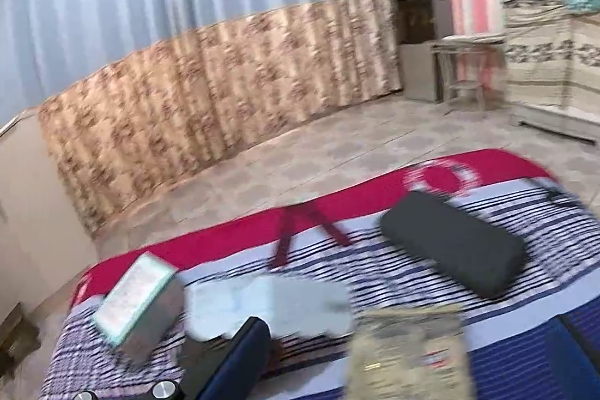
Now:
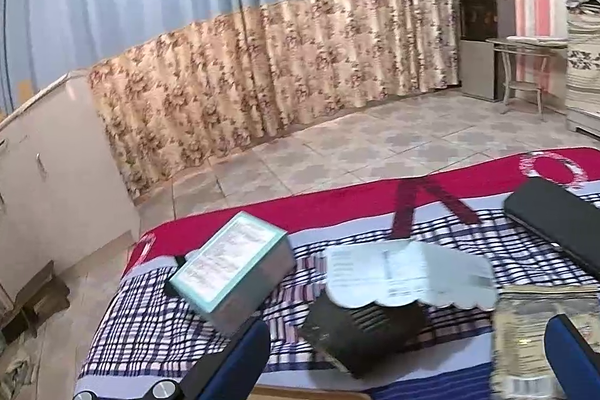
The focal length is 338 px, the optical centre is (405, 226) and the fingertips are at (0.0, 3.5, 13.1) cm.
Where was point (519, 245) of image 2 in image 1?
[394, 263]
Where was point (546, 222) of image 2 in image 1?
[417, 239]
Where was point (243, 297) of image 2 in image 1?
[146, 331]
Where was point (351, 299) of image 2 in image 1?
[206, 332]
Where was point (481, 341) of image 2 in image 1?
[339, 366]
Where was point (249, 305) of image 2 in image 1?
[153, 337]
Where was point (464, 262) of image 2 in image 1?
[318, 290]
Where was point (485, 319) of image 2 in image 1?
[345, 343]
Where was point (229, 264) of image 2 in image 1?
[132, 302]
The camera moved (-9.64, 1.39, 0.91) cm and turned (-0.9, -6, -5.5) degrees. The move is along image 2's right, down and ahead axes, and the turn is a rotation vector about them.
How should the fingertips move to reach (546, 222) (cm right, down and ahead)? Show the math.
In image 1: (417, 239)
Lens distortion: too large to triangulate
Depth ≈ 32.6 cm
Right of the camera ≈ 14.5 cm
Down from the camera ≈ -0.4 cm
From the fingertips = (right, down, depth) - fingertips = (14.5, -0.4, 32.6) - (0.0, 3.5, 13.1) = (14.5, -3.9, 19.5) cm
Between the fingers? no
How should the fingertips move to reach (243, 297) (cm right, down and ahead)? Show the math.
In image 1: (146, 331)
Lens distortion: too large to triangulate
Depth ≈ 26.8 cm
Right of the camera ≈ -14.2 cm
Down from the camera ≈ 6.2 cm
From the fingertips = (right, down, depth) - fingertips = (-14.2, 6.2, 26.8) - (0.0, 3.5, 13.1) = (-14.2, 2.7, 13.7) cm
Between the fingers? no
